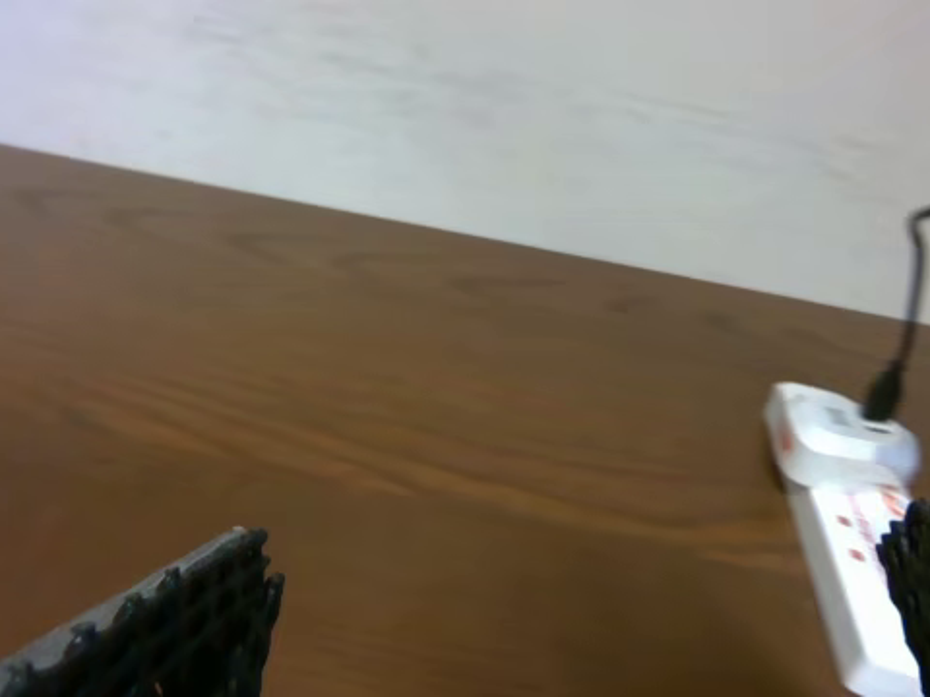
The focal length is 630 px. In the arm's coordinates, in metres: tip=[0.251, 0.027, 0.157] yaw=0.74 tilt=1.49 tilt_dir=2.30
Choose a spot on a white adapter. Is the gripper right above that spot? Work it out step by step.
White adapter: at (847, 457)
Going straight down, the gripper lands: below the image
Error right in the image ≈ 0.164 m
Error up in the image ≈ 0.187 m
Image right, in the arm's axes = (cos(yaw), sin(yaw)) = (cos(0.74), sin(0.74)) = (0.738, 0.674)
Image up, in the arm's axes = (-sin(yaw), cos(yaw)) = (-0.674, 0.738)
Move = error right * image right + error up * image up = 0.164 * (0.738, 0.674) + 0.187 * (-0.674, 0.738) = (-0.005, 0.249) m
Target = tip + move = (0.251, 0.027) + (-0.005, 0.249) = (0.246, 0.276) m
Length of the move = sqrt((-0.005)^2 + 0.249^2) = 0.249 m
Lined up (within 0.02 m)? 0.249 >= 0.02, so no
